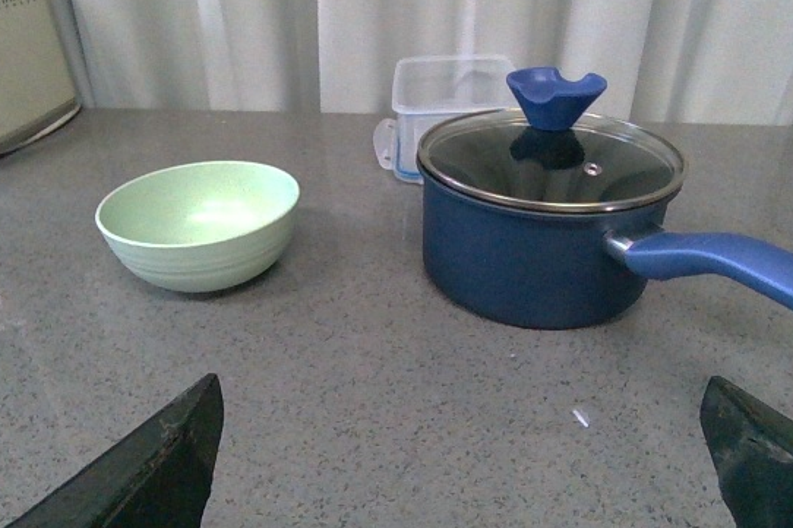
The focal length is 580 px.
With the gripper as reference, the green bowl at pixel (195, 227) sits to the left.
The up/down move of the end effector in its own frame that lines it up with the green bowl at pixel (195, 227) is 13.3 cm down.
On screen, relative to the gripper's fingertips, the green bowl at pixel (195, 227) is higher.
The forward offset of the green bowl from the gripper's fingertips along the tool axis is 32.4 cm.
